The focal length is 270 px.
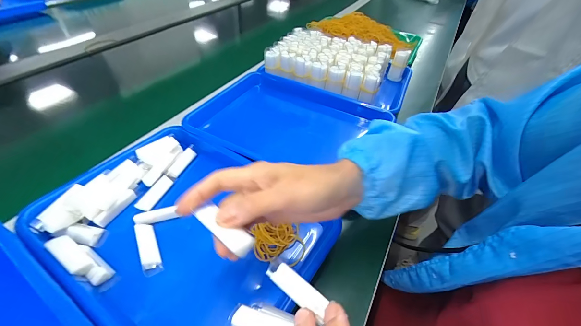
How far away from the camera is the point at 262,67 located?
606 mm

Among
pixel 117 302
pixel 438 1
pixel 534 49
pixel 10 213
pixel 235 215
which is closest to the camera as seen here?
pixel 235 215

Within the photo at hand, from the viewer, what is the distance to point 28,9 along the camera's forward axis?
0.85 metres

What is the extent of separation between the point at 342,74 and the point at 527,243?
1.403ft

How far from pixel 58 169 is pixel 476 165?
1387mm

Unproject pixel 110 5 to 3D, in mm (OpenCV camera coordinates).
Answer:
(-734, -646, 1096)

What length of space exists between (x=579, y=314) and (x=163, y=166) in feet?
1.44

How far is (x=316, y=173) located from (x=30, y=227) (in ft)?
1.10

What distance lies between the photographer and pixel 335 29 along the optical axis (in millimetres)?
738

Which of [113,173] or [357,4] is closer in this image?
[113,173]

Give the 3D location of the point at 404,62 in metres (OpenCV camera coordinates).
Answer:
(0.272, -0.241, 0.643)

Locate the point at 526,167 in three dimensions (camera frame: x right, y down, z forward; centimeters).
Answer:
(22.7, 0.4, 25.7)

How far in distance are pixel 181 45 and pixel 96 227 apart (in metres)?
1.51

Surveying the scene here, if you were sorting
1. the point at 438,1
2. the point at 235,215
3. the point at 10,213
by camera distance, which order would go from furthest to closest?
1. the point at 438,1
2. the point at 10,213
3. the point at 235,215

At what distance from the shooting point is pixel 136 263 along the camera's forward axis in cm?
30.8

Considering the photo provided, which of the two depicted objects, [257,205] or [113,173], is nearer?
[257,205]

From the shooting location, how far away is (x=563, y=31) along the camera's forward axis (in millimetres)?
381

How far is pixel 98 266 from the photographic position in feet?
0.94

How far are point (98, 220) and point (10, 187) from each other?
1.00 meters

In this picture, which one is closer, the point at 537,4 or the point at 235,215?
the point at 235,215

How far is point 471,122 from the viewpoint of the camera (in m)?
0.29

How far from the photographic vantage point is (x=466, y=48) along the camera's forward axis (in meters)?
0.56

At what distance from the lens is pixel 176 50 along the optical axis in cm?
161.4
